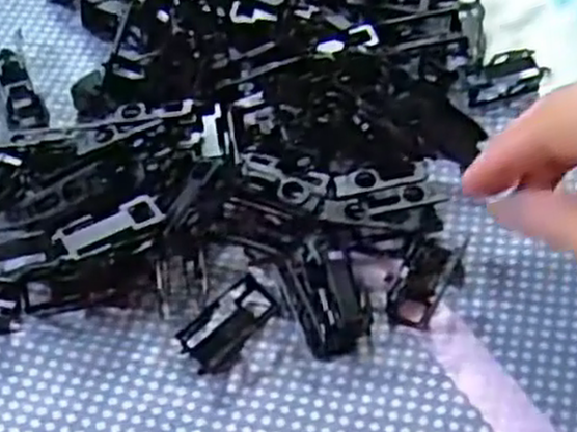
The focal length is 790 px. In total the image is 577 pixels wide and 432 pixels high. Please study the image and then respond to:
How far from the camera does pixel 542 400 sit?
0.284 metres

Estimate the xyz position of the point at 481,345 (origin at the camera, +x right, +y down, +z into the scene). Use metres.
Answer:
(0.071, 0.048, 0.295)

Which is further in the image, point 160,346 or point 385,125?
point 385,125

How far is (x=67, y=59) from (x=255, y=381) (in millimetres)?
195

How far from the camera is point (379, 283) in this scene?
0.309 m

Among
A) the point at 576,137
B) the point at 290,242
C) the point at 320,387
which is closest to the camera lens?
the point at 576,137

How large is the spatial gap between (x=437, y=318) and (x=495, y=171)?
0.198 feet

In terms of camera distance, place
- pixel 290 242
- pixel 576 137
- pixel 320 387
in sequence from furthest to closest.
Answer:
pixel 290 242, pixel 320 387, pixel 576 137

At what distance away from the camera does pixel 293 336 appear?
295 mm

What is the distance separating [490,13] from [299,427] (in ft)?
0.788

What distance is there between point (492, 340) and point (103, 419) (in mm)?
145

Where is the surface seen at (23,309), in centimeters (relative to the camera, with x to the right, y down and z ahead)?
(-10.2, 3.6, 29.8)

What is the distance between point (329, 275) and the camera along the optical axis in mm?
300

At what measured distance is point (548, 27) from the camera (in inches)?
15.86

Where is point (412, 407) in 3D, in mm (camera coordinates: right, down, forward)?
(44, 68, 282)

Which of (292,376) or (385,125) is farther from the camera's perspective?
(385,125)

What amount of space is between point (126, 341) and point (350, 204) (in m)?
0.100

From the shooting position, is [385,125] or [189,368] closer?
[189,368]

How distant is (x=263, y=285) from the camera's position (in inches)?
12.11

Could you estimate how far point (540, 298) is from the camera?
0.307 metres

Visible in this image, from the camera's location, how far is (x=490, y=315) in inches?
11.91

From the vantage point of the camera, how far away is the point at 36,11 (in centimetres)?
40.5

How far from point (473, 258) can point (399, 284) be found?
3.4cm
